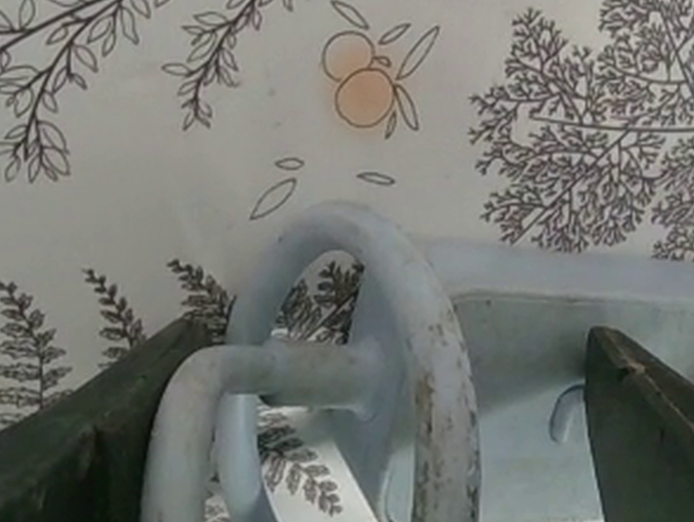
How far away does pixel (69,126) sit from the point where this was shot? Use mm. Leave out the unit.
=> 135
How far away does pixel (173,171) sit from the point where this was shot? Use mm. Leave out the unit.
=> 143
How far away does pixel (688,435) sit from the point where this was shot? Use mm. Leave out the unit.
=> 94
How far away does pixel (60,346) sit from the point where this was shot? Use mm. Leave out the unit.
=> 147
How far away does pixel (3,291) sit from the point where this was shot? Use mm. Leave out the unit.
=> 140
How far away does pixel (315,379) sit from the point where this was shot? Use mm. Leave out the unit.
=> 134
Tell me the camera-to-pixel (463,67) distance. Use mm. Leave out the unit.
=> 154
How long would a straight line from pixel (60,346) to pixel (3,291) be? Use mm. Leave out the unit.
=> 13
